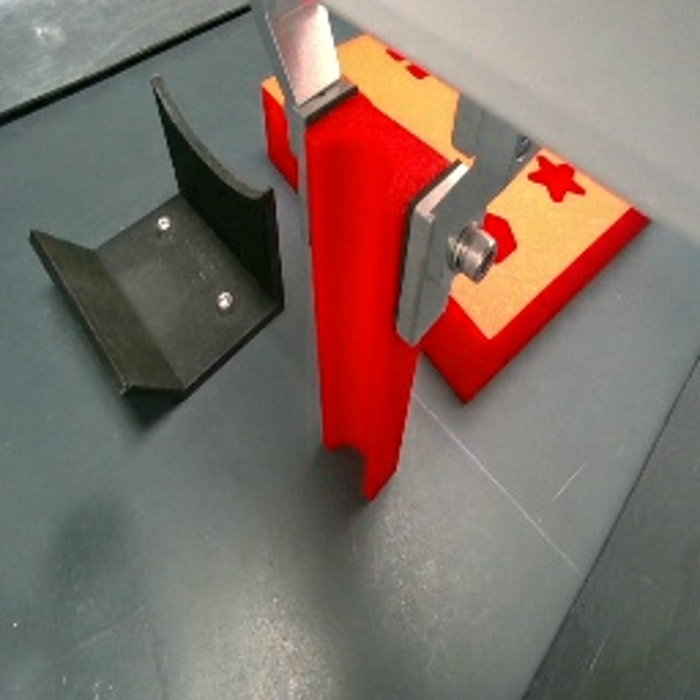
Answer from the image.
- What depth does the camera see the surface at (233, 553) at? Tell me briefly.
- The depth of the surface at (233, 553) is 8.6in.
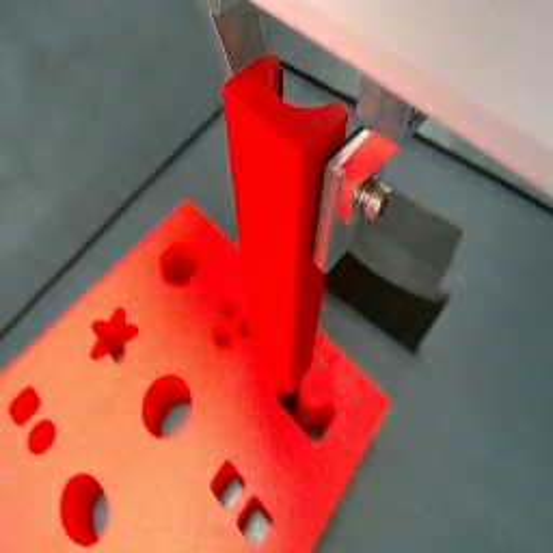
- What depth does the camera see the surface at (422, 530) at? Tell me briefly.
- The depth of the surface at (422, 530) is 10.2in.
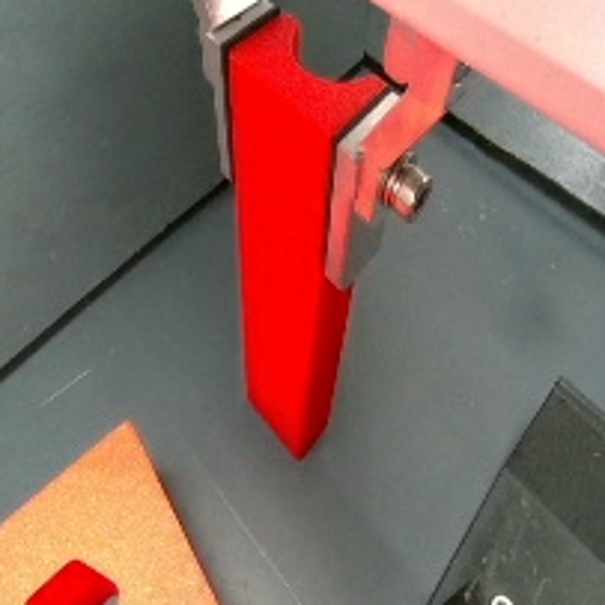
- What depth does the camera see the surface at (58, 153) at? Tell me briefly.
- The depth of the surface at (58, 153) is 9.7in.
